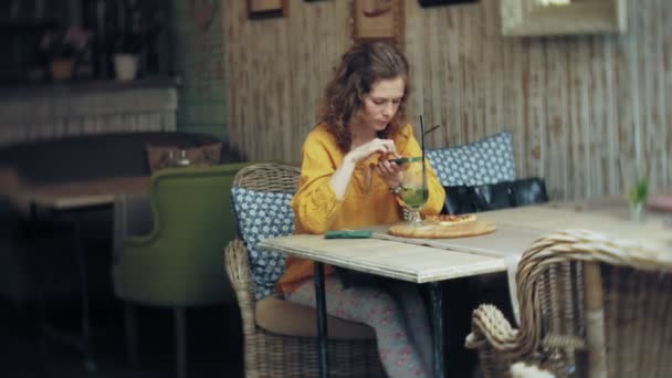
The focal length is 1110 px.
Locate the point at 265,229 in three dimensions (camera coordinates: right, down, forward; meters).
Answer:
(-0.26, 0.15, 4.11)

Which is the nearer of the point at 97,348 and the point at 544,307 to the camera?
the point at 544,307

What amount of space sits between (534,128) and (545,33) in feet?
1.48

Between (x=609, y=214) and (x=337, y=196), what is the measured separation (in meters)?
0.90

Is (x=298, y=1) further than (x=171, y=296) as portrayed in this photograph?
Yes

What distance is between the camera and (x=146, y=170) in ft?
23.8

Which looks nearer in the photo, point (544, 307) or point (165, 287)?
point (544, 307)

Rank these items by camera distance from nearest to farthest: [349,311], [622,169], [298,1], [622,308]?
[622,308] → [349,311] → [622,169] → [298,1]

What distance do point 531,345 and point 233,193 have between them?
198 cm

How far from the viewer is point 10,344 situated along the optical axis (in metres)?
6.11

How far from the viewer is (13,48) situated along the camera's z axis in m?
8.73

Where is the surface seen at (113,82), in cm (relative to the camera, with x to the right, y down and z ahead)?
(-156, -75, 773)

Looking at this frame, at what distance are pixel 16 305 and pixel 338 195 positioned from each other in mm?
4010

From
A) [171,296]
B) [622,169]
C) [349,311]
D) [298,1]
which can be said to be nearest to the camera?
[349,311]

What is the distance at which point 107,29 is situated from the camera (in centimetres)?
840

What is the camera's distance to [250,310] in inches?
156

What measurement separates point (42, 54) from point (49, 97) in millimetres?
632

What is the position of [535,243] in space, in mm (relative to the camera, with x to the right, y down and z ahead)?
(393, 108, 2178)

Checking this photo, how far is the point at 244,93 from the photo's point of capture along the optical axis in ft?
22.3

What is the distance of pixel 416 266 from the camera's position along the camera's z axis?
2887 millimetres

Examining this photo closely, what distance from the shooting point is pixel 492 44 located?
4723mm

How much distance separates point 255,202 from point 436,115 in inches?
51.9

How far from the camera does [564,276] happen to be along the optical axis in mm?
2146
